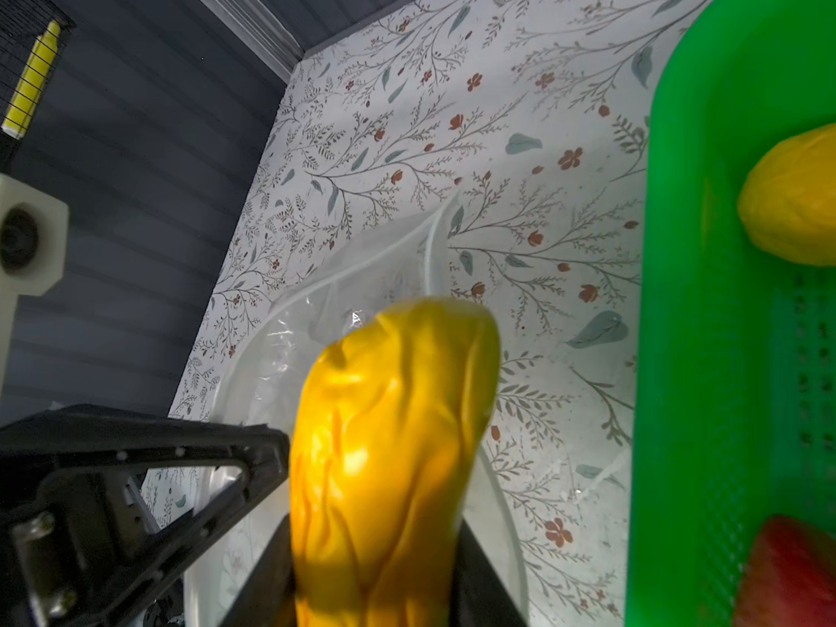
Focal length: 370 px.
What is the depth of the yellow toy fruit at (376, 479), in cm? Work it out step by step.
Actual span ≈ 3.3 cm
Endpoints: (290, 463), (462, 496)
Span in the image = √((462 - 290)² + (496 - 463)²) = 175 px
Distance from the camera = focal length × actual span / span in the image = 370 × 3.3 / 175 = 7.0 cm
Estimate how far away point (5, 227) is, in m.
0.111
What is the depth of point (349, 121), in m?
0.480
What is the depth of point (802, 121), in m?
0.173
